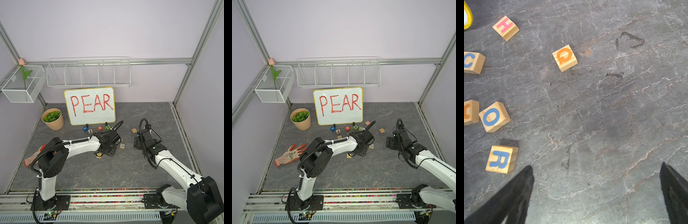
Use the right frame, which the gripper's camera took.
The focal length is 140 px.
> I need the approach-axis distance from the fingertips to the block near (x=465, y=112). (in mm) Leave out the unit.
111
> distance left right from fingers to the block near (x=465, y=112) in mm? Leave out the unit. Use signs: + is right.
-192
